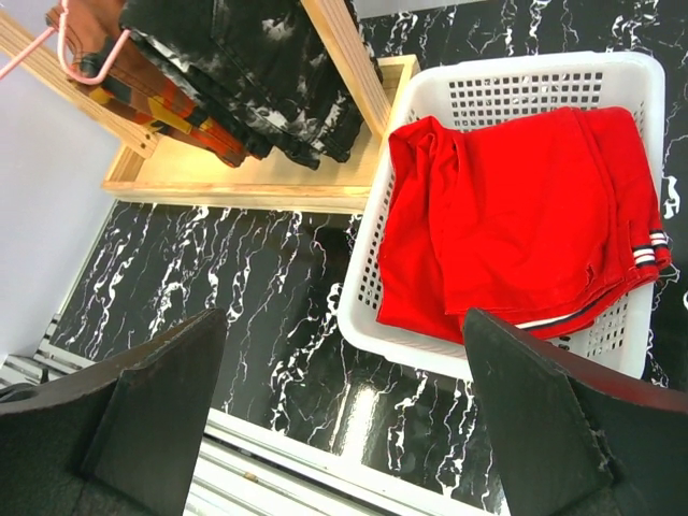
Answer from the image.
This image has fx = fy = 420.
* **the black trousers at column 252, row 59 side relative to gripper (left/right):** left
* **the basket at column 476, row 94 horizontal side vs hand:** right
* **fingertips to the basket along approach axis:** 39.7 cm
